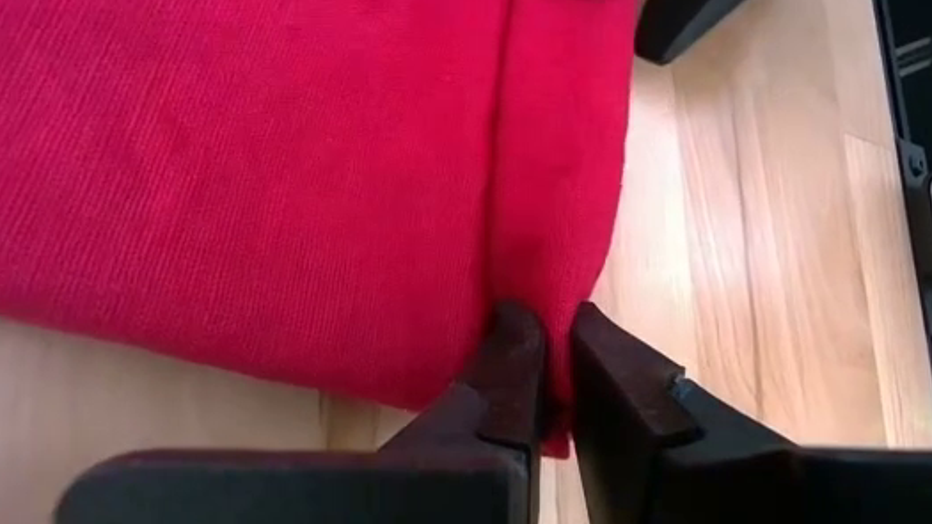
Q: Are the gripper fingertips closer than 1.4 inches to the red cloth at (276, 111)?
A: no
